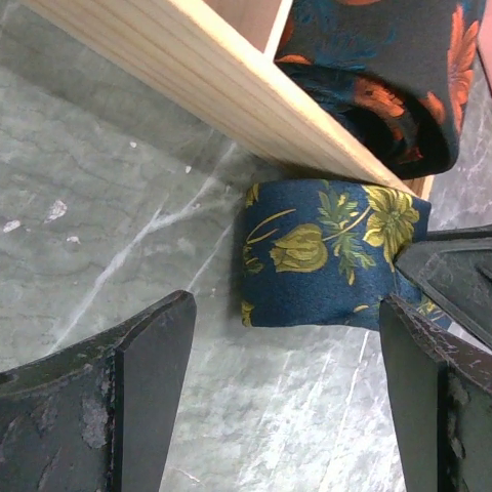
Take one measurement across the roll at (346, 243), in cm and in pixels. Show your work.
Actual size ≈ 5.5 cm
Edges: (344, 324), (348, 183)
Apparent size = √((348 - 344)² + (324 - 183)²) = 141 px
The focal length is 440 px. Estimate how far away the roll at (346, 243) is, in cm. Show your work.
Distance from the camera = focal length · actual size / apparent size = 440 · 5.5 / 141 = 17.2 cm
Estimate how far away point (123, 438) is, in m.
0.091
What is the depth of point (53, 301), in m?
0.136
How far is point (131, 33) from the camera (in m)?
0.120
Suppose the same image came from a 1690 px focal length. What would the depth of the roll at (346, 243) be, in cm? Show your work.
Distance from the camera = focal length · actual size / apparent size = 1690 · 5.5 / 141 = 65.9 cm
